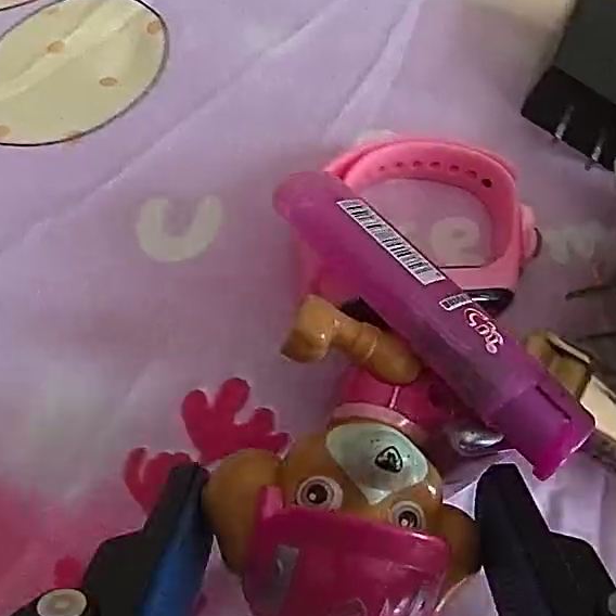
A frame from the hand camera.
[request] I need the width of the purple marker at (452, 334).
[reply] 14 millimetres
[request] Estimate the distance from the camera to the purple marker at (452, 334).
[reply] 119 millimetres
